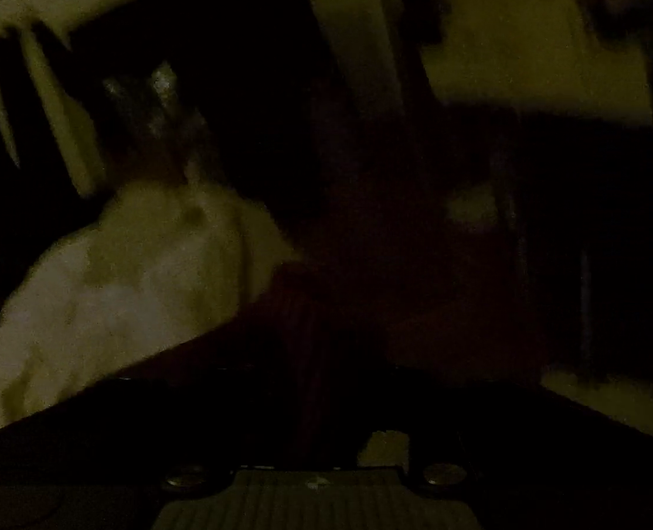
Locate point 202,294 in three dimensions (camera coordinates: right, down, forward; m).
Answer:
(-0.160, 0.039, 0.555)

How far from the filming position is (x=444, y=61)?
2.786 feet

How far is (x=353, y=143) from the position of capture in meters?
1.94

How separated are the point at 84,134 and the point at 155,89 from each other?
1.284 feet

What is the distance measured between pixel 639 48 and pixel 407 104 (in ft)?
5.25

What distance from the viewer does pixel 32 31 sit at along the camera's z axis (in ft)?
4.73

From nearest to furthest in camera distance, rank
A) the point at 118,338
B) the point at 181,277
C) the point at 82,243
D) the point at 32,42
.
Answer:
the point at 118,338 → the point at 181,277 → the point at 82,243 → the point at 32,42

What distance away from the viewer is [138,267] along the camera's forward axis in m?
0.70

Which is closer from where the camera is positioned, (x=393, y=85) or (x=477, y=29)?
(x=477, y=29)

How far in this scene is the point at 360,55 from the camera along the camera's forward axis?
1.99 meters

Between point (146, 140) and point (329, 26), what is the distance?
40.43 inches

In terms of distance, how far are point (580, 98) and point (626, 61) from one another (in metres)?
0.11

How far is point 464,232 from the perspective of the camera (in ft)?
4.73

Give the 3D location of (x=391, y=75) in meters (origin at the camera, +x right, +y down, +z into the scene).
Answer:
(0.313, -0.889, 1.926)

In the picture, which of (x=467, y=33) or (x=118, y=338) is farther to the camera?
(x=467, y=33)

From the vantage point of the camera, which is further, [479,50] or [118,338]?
[479,50]

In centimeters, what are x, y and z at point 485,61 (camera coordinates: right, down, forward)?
(30.5, -38.3, 73.4)

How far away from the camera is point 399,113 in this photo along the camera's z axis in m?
2.02

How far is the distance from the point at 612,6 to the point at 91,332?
2.981 ft

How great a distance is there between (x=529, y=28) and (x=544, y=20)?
36 mm

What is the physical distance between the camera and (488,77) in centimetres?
74.1

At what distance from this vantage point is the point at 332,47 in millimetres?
1878

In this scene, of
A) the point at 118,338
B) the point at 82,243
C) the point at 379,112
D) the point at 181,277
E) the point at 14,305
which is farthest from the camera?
the point at 379,112
